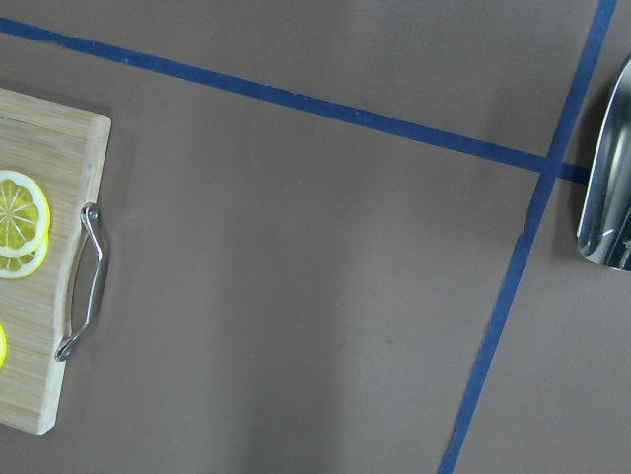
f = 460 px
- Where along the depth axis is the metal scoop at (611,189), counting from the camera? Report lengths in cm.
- 26.3 centimetres
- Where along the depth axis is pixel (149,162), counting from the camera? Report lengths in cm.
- 31.6 centimetres
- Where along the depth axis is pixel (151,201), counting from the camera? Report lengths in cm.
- 31.9 centimetres
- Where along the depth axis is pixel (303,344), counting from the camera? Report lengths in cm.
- 31.7 centimetres
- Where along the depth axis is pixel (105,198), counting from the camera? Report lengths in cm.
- 32.3 centimetres
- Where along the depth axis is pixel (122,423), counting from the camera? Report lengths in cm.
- 34.2 centimetres
